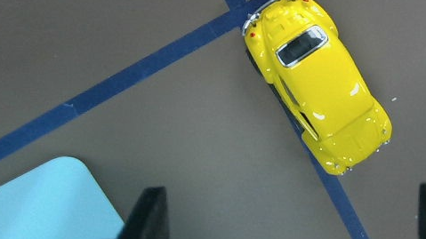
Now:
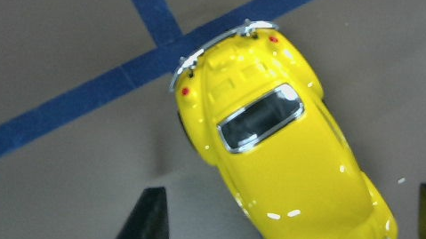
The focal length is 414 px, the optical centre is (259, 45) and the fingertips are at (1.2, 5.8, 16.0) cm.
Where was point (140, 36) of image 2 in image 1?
[220, 3]
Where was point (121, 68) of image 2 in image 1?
[208, 25]
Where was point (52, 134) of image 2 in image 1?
[165, 69]
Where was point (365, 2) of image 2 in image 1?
out of view
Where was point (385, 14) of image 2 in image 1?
out of view
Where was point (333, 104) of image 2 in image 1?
[344, 42]
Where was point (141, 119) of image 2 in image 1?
[221, 58]
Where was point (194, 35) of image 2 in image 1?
[253, 2]
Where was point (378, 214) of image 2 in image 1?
[379, 116]
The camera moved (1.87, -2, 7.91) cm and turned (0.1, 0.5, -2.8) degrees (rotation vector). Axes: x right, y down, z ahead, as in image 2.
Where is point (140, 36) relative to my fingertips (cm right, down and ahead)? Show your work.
Match in image 1: (220, 3)
Lens distortion: small
With the camera's turn undone = (220, 3) rotated by (-0.1, -0.5, 2.8) degrees = (218, 2)
Shift in x = 218 − 140 = 78 px
Pixels from centre = 218 − 259 = -41 px
Depth = (focal length × move right − pixels from centre × move ahead) / shift = (414 × 1.87 − (-41) × 7.91) / 78 = (774.18 − (-324.31)) / 78 = 1098.49 / 78 = 14.1 cm
Right of the camera = (x − centre x) × depth / focal length = (140 − 259) × 14.1 / 414 = -4.1 cm
Down from the camera = (y − centre y) × depth / focal length = (36 − 45) × 14.1 / 414 = -0.3 cm
From the fingertips = (right, down, depth) − fingertips = (-4.1, -0.3, 14.1) − (1.2, 5.8, 16.0) = (-5.3, -6.1, -1.9) cm
Is that point where the fingertips would close? no
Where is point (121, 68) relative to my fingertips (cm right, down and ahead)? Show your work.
Match in image 1: (208, 25)
Lens distortion: small
With the camera's turn undone = (208, 25) rotated by (-0.1, -0.5, 2.8) degrees = (205, 23)
Shift in x = 205 − 121 = 84 px
Pixels from centre = 205 − 259 = -54 px
Depth = (focal length × move right − pixels from centre × move ahead) / shift = (414 × 1.87 − (-54) × 7.91) / 84 = (774.18 − (-427.14)) / 84 = 1201.32 / 84 = 14.3 cm
Right of the camera = (x − centre x) × depth / focal length = (121 − 259) × 14.3 / 414 = -4.8 cm
Down from the camera = (y − centre y) × depth / focal length = (68 − 45) × 14.3 / 414 = 0.8 cm
From the fingertips = (right, down, depth) − fingertips = (-4.8, 0.8, 14.3) − (1.2, 5.8, 16.0) = (-6.0, -5.0, -1.7) cm
Is that point where the fingertips would close? no
